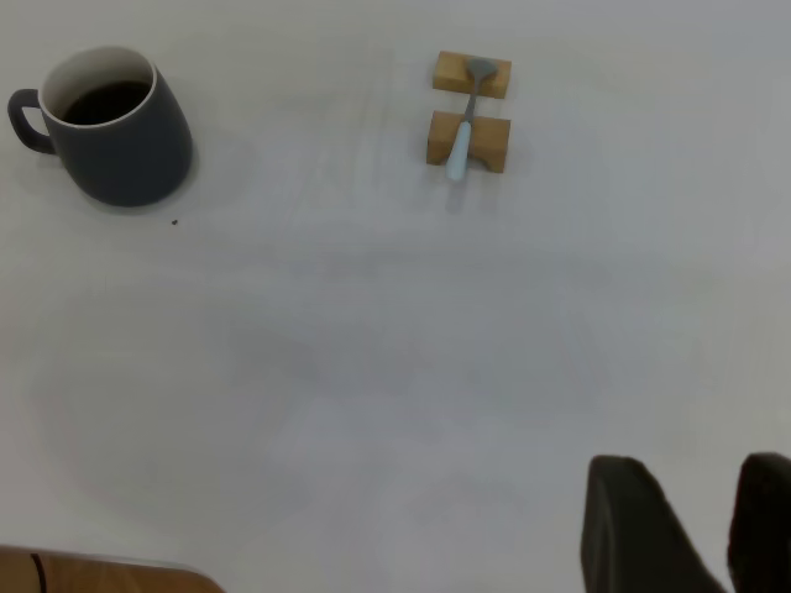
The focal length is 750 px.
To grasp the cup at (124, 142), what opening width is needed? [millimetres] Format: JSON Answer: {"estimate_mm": 90}
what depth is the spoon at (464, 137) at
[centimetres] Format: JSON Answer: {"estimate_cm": 56.4}
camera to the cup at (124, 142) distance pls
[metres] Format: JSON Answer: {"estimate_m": 0.513}
